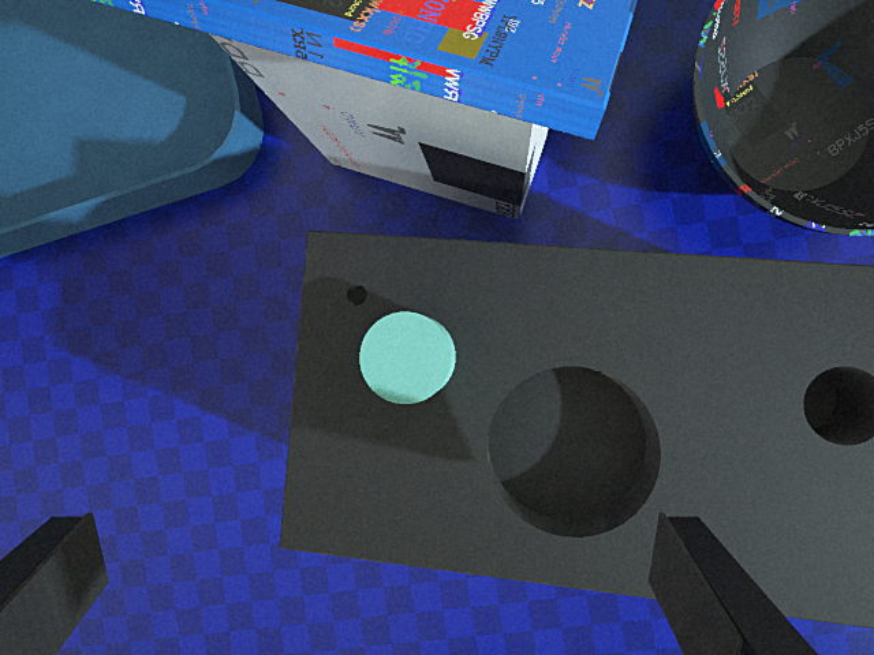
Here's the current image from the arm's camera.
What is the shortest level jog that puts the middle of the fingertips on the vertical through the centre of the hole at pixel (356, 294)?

Around 5.1 centimetres

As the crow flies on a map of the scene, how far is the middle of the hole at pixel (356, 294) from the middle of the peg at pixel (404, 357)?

Around 2.1 centimetres

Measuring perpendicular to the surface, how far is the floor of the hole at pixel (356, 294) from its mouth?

Around 0.4 centimetres

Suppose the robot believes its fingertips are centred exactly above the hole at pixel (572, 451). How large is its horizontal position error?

Around 4.0 centimetres

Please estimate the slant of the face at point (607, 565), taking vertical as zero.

Around 90°

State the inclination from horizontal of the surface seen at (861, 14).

Around 54°

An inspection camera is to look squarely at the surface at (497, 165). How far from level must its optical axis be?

Around 0°

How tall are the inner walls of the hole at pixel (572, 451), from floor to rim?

Around 1.3 centimetres

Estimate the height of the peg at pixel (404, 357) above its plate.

Around 1.3 centimetres

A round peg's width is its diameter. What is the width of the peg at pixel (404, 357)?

Around 2.0 centimetres

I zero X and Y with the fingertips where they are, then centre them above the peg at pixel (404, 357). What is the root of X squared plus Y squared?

Around 3.4 centimetres

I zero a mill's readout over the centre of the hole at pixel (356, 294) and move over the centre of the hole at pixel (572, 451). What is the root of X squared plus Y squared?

Around 6.4 centimetres

